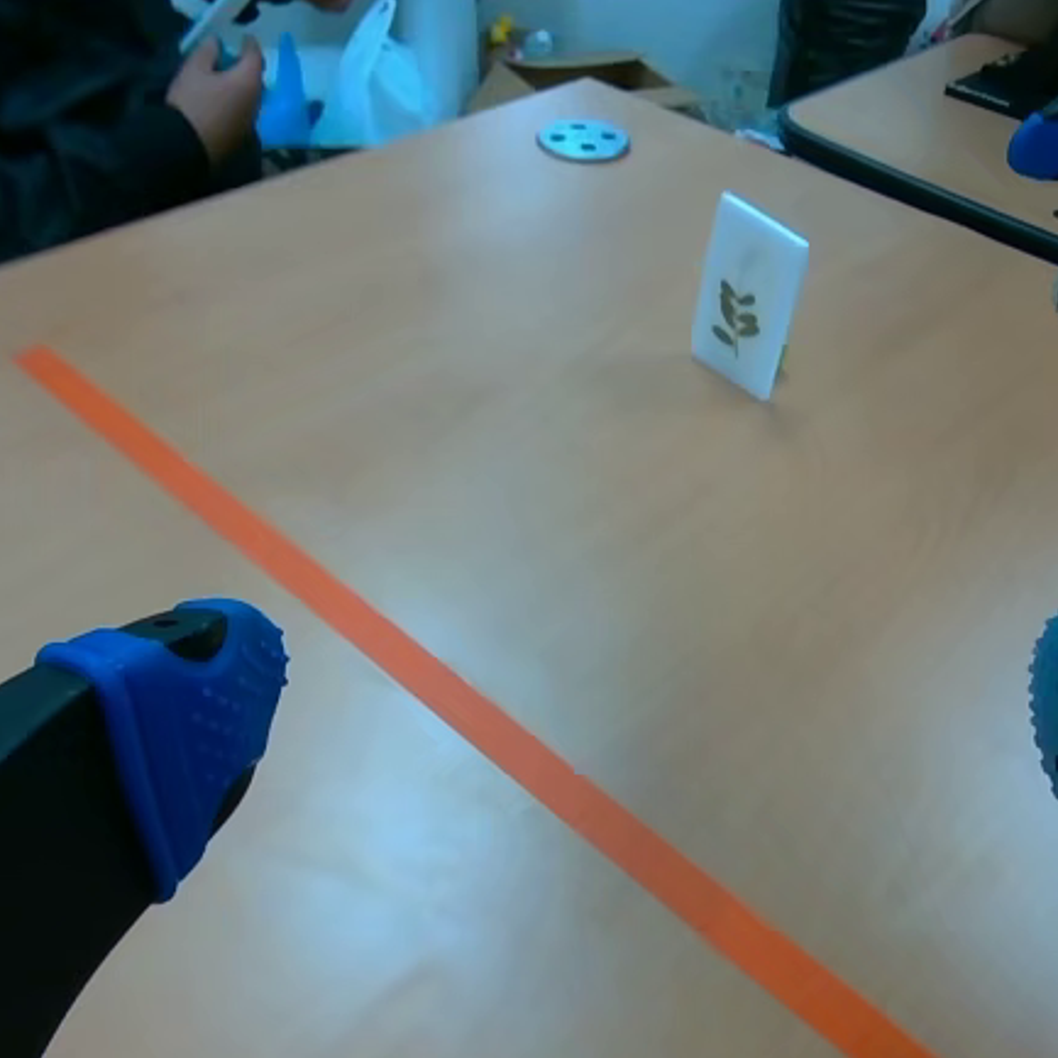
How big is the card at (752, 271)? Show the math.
True size ≈ 8.7 cm
Edges: (725, 374), (768, 216)
Apparent size = √((768 − 725)² + (374 − 216)²) = 164 px
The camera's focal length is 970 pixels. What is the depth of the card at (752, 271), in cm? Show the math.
Distance from the camera = focal length × true size ÷ apparent size = 970 × 8.7 ÷ 164 = 51.5 cm
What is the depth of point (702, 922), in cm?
32.8
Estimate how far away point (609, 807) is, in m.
0.35
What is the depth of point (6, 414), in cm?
46.2
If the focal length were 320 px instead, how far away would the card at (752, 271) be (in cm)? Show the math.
Distance from the camera = focal length × true size ÷ apparent size = 320 × 8.7 ÷ 164 = 17.0 cm
